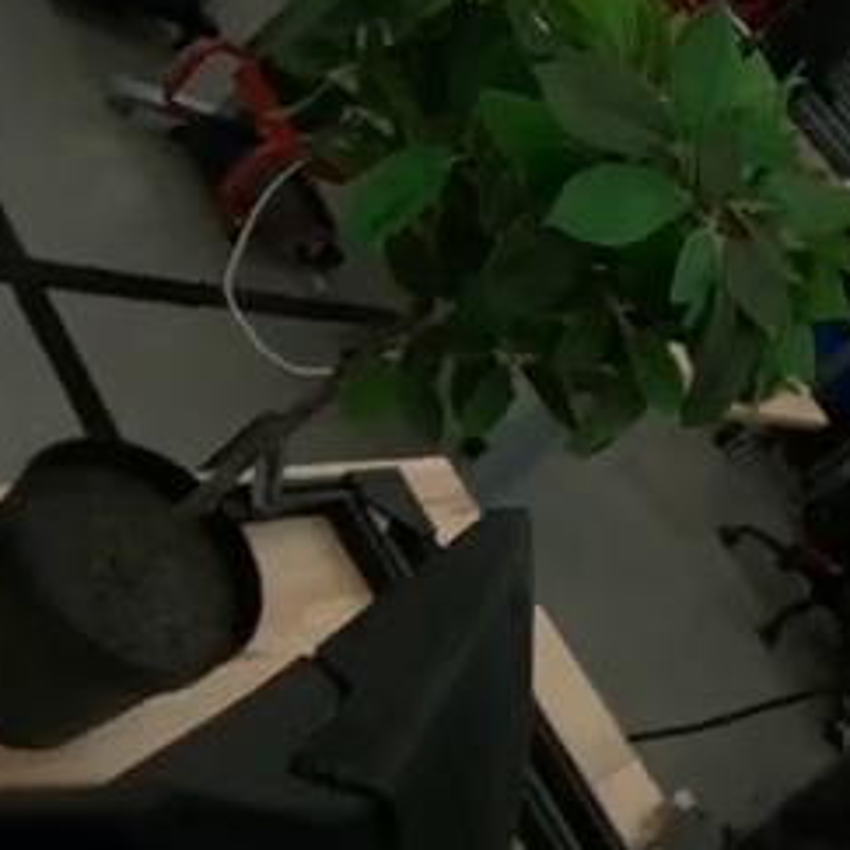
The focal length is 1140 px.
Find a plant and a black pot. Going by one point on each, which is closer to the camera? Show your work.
Plant: at (603, 225), depth ≈ 32.7 cm
Black pot: at (106, 610), depth ≈ 45.8 cm
Compare the depths: 32.7 < 45.8
Answer: plant
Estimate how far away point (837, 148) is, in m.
4.872
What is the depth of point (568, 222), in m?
0.323
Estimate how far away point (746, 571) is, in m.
3.851
